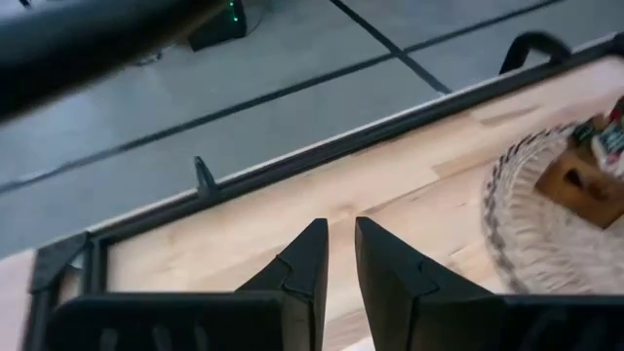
How much distance separates the camera from the point at (588, 291)? Use cm.
30.3
Tell me whether the point at (587, 39) is closer to the camera than the point at (365, 209). Reply YES or NO.
NO
Please report the distance between the lens and the point at (448, 207). Use cm.
38.5
Measured from the camera, is the point at (457, 85) farther than the point at (463, 274)? Reply YES or NO.
YES
